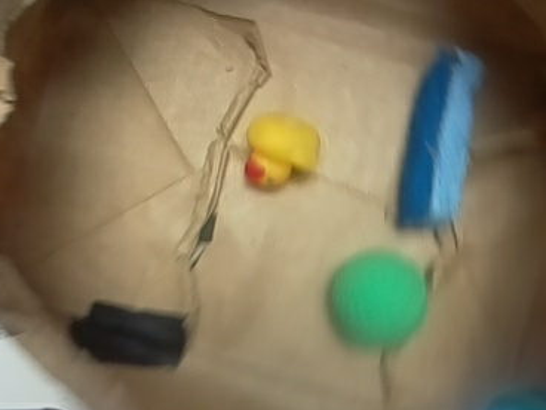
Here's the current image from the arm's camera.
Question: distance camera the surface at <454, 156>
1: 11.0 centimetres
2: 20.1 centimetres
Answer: 2

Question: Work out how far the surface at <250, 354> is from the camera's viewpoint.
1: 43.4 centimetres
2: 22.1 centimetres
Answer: 2

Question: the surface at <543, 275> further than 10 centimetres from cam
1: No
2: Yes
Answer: 2

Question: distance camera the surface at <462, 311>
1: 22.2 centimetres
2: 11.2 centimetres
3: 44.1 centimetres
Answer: 1

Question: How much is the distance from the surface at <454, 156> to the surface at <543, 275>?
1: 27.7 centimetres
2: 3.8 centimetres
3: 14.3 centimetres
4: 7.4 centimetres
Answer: 4

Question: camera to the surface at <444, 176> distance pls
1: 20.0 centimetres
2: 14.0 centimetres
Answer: 1

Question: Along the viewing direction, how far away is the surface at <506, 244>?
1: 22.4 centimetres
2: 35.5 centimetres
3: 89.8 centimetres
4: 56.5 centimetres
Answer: 1

